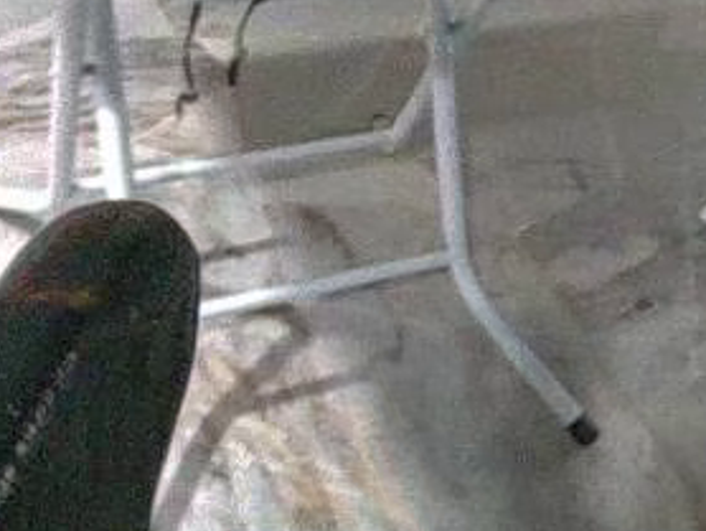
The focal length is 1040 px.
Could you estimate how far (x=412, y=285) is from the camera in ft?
3.960

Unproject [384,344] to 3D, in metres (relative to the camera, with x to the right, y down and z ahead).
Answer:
(0.037, 0.085, 1.137)

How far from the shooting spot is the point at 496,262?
1249 millimetres

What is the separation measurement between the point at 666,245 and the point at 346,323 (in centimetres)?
45.1

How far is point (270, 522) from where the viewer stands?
97.1 cm

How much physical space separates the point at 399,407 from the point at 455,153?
26.8 centimetres

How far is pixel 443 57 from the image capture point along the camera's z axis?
0.995 meters

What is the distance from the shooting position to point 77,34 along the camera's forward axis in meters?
0.815

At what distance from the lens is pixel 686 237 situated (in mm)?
1325

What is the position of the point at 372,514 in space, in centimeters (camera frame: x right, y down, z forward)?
(2.0, 23.2, 98.5)

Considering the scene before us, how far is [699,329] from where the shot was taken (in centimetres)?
120.7

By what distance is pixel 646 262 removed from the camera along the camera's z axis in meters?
1.282

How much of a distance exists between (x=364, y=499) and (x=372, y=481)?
0.070ft

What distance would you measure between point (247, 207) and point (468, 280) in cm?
33.3

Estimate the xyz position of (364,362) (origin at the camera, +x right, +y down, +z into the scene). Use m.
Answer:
(0.015, 0.102, 1.116)

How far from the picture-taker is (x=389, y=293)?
1.196 m
